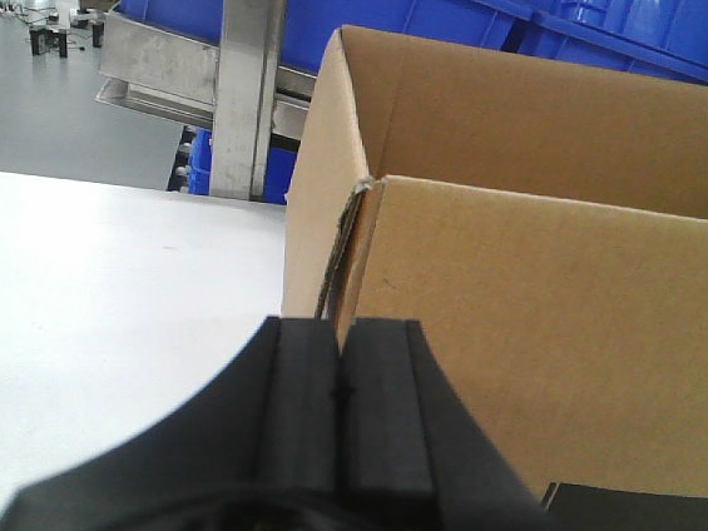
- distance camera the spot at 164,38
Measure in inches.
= 26.7
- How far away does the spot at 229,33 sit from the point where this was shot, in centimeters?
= 63.6
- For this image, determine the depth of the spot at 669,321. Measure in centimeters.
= 24.9
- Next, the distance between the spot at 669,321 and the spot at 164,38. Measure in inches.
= 24.1
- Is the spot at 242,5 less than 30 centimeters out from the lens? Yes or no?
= No.
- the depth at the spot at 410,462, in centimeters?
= 7.7
